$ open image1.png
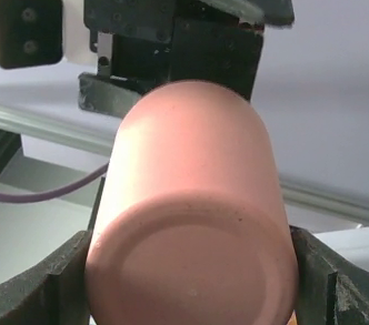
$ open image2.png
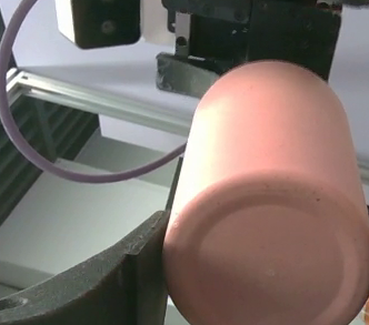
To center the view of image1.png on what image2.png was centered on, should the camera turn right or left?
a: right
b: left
b
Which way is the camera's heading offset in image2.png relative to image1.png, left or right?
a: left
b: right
a
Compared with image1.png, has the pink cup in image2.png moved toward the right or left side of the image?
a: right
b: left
a
